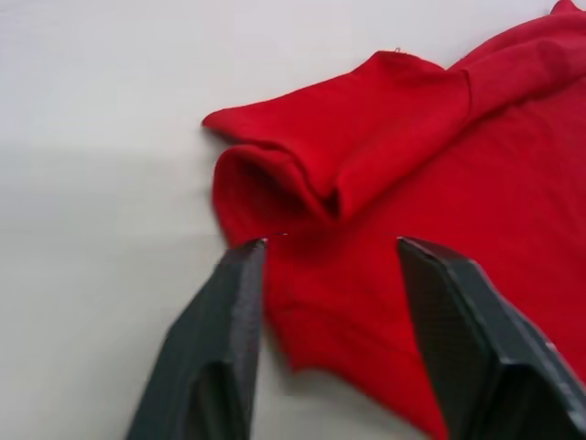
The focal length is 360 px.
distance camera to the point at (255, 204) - 13.7 centimetres
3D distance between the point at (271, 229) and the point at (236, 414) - 7.1 centimetres
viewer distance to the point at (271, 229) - 12.7 centimetres
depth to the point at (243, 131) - 15.2 centimetres
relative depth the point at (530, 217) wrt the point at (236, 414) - 12.1 centimetres
